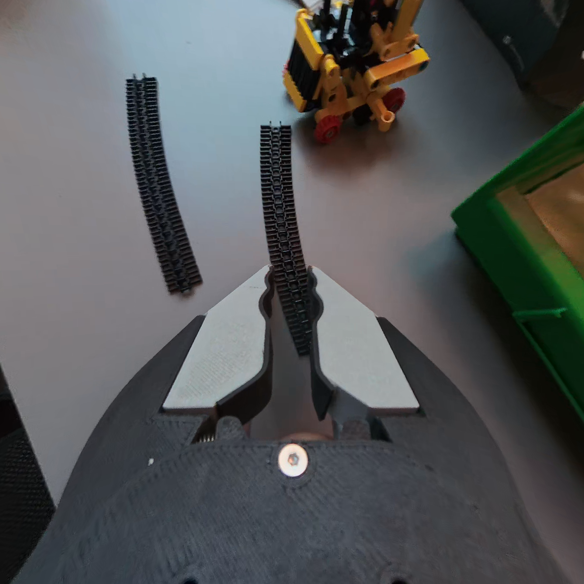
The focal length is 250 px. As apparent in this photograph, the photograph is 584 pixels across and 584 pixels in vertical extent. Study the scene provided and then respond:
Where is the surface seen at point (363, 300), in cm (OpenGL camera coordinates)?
(4.5, -0.5, -15.4)

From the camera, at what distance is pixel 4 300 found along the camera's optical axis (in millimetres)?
149

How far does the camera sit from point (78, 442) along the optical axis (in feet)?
0.452

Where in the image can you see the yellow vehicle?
[354,72]

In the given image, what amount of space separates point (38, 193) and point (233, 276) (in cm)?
13.9

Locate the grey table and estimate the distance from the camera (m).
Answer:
(79, 158), 0.164 m

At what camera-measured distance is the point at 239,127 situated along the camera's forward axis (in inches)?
6.70

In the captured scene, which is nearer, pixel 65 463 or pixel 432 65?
pixel 65 463

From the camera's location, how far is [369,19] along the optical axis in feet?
0.423

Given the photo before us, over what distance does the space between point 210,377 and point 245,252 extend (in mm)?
100

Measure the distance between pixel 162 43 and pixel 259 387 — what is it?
250 millimetres

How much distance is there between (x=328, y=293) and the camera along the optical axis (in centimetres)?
10.9

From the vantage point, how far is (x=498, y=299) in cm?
15.5

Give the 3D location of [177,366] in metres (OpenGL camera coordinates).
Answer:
(-0.035, -0.023, -0.074)

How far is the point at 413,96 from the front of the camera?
0.177 meters

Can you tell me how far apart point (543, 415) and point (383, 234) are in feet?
0.467

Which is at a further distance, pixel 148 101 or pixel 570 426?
pixel 148 101

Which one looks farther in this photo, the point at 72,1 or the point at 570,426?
the point at 72,1

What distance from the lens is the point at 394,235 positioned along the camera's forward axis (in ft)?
0.528
